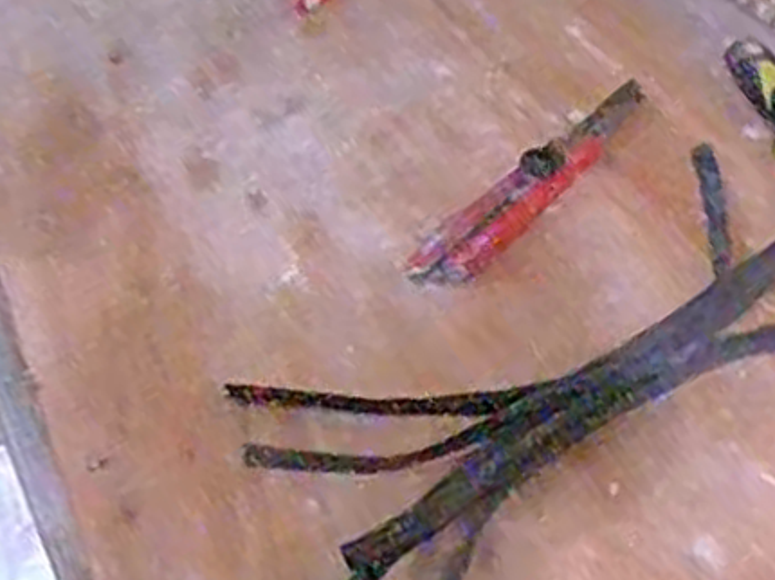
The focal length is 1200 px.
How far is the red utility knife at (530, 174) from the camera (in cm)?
60.9
